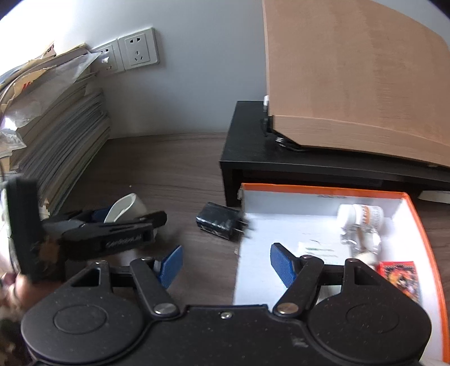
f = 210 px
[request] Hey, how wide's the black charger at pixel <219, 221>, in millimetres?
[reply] Approx. 36 millimetres
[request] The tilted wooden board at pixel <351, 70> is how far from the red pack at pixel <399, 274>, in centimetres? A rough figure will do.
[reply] Approx. 25 centimetres
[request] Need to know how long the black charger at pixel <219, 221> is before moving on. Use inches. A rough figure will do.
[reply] Approx. 2 inches
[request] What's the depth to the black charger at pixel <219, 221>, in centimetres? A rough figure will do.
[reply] Approx. 24 centimetres
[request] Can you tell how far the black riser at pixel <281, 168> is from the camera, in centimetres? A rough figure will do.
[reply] Approx. 22 centimetres
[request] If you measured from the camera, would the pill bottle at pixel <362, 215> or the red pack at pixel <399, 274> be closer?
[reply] The red pack
